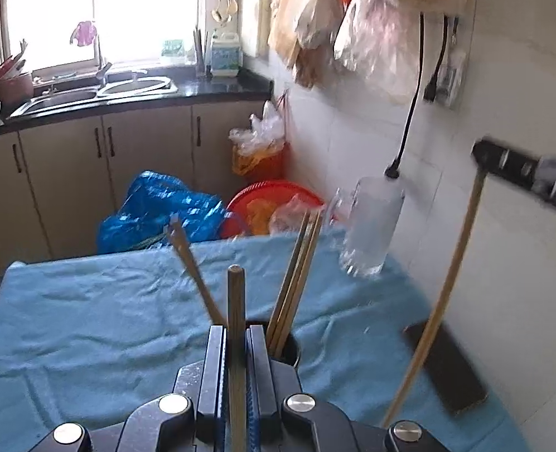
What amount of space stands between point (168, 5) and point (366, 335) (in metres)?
1.873

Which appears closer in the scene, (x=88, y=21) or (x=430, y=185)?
(x=430, y=185)

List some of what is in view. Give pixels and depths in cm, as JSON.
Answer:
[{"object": "blue cloth", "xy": [105, 322], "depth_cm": 42.2}, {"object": "wooden chopstick", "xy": [235, 311], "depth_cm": 11.6}, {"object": "dark cup", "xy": [292, 350], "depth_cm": 32.6}]

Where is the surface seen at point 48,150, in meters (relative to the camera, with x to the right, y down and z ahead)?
(-0.922, -0.327, 1.148)

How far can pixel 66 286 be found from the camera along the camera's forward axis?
1.523 ft

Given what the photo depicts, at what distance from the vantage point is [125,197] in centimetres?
140.0

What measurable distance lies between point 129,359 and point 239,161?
98.5 centimetres

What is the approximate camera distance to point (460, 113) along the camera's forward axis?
0.566 metres

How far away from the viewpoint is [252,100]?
138.8cm

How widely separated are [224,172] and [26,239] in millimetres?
1008

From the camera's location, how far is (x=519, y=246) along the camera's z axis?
48.3cm

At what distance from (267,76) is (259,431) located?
151.4 cm

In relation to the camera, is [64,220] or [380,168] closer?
[380,168]

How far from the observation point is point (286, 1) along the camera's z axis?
3.217 ft

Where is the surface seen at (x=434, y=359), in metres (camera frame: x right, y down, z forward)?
(0.230, 0.185, 0.429)

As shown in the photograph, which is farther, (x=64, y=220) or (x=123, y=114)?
(x=64, y=220)

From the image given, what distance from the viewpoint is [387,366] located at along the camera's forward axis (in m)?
0.424

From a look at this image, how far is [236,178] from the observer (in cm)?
156.6
